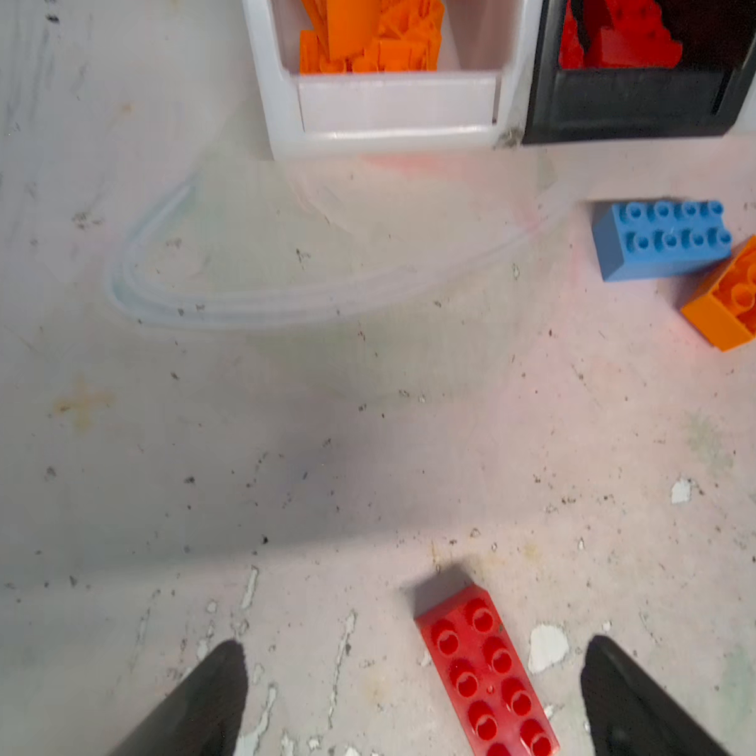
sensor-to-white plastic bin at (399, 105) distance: 0.19 metres.
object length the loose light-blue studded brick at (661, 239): 0.07 metres.
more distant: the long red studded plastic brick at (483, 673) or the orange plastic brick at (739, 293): The orange plastic brick.
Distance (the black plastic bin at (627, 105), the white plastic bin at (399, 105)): 0.12 metres.
